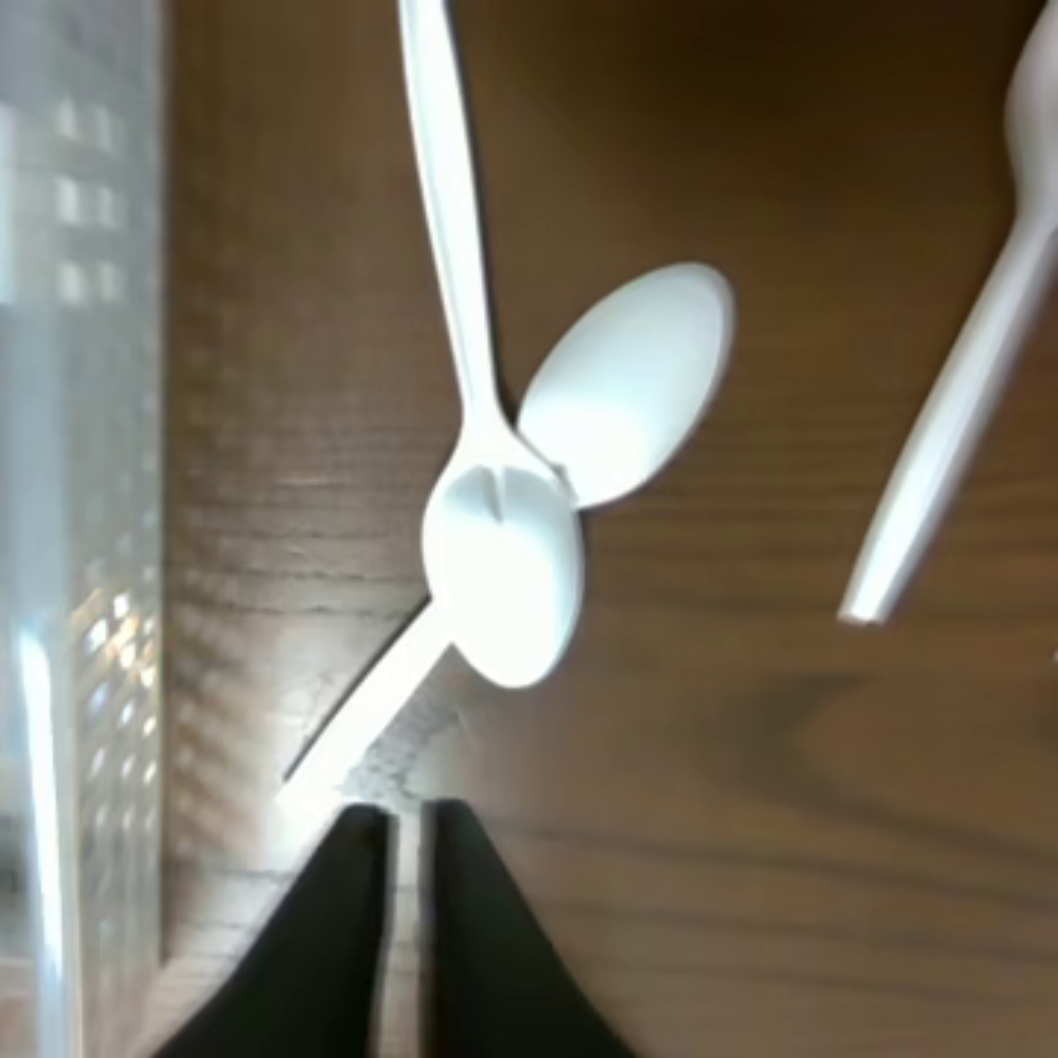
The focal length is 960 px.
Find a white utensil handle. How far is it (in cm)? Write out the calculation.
Position in the image: (962, 401)
Endpoints: (857, 621), (1049, 218)
Apparent size = sqrt((1049 - 857)**2 + (621 - 218)**2) = 446 px
Actual size ~ 10.0 cm
Distance from the camera = focal length * actual size / apparent size = 960 * 10.0 / 446 = 21.5 cm
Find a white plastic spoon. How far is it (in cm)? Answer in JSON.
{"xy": [624, 386], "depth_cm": 22.5}
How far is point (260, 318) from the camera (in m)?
0.227
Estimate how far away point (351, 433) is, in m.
0.232
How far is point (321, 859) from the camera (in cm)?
8.0
